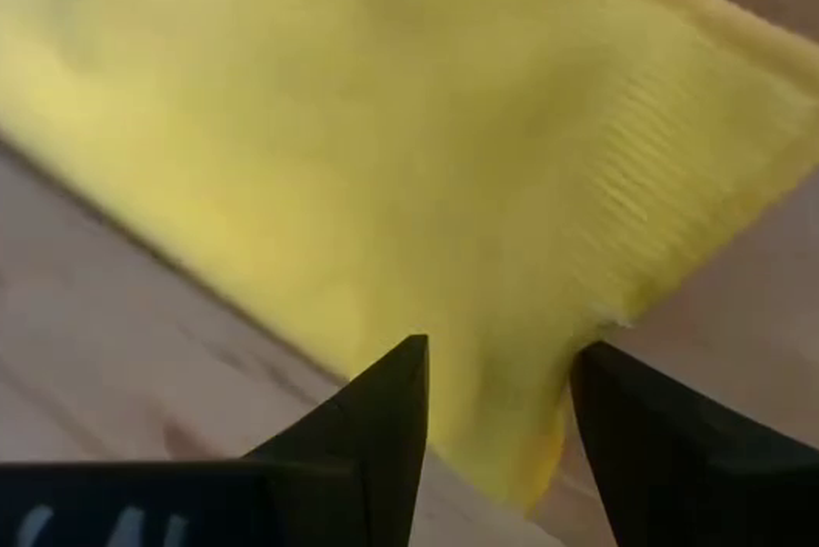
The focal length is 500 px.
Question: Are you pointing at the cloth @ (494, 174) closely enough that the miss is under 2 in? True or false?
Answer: true

